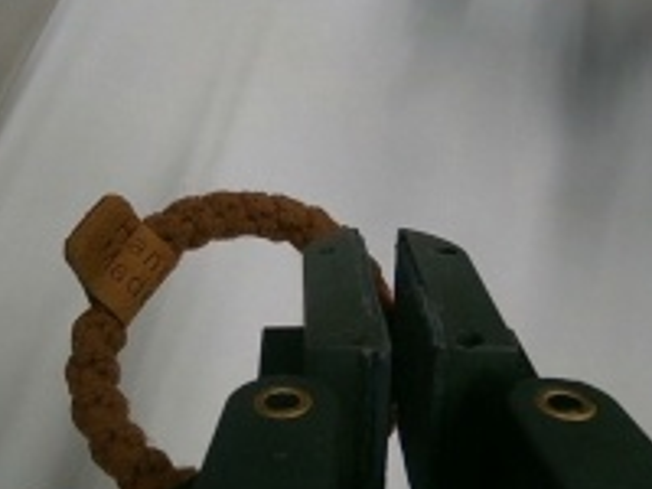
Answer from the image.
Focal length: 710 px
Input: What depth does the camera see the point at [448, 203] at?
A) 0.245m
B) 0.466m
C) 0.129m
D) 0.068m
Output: A)
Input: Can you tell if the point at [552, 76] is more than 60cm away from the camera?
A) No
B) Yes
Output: A)
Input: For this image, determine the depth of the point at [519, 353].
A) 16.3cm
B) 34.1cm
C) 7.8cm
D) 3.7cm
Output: C)
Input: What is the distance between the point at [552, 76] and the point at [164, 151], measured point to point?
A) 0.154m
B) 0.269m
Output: A)
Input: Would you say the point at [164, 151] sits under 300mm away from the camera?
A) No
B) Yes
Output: B)
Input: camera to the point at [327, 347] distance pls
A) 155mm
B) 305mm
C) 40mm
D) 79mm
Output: D)
